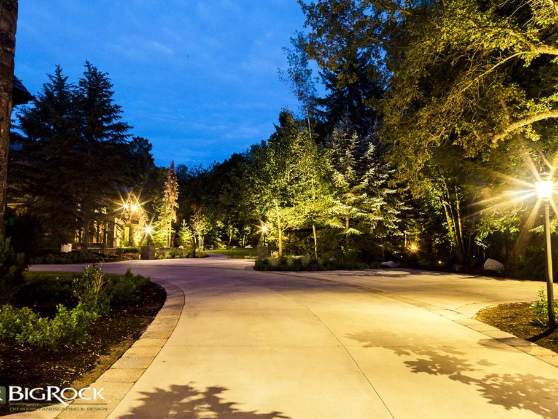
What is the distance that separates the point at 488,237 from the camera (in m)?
17.7

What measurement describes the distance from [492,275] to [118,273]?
16291mm

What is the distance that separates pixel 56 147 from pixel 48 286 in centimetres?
1828

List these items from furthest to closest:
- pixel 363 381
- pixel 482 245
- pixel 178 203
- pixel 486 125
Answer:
1. pixel 178 203
2. pixel 482 245
3. pixel 486 125
4. pixel 363 381

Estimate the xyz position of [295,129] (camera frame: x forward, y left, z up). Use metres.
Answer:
(22.22, -1.07, 5.11)

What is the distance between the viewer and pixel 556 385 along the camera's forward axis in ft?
11.9

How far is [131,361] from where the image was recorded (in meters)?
4.04

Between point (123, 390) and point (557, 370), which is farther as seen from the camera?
point (557, 370)

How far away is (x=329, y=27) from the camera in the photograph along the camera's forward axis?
814 cm

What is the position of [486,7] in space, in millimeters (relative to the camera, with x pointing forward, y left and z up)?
(8035, -4835, 4712)

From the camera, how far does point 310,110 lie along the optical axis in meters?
26.0

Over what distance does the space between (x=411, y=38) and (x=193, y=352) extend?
7562 millimetres

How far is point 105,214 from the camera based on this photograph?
24.5 metres

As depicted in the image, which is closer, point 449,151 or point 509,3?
point 509,3

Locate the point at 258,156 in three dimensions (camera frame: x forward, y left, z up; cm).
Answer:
(2311, 140, 351)

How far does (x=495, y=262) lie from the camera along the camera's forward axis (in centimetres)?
1655

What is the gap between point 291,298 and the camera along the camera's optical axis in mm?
8264

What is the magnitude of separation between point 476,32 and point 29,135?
108 feet

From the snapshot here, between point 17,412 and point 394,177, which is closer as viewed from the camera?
point 17,412

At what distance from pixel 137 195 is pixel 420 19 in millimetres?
38623

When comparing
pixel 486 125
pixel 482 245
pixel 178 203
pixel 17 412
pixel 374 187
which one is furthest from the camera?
pixel 178 203

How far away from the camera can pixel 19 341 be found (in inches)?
167

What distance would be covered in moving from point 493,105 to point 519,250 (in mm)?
11051
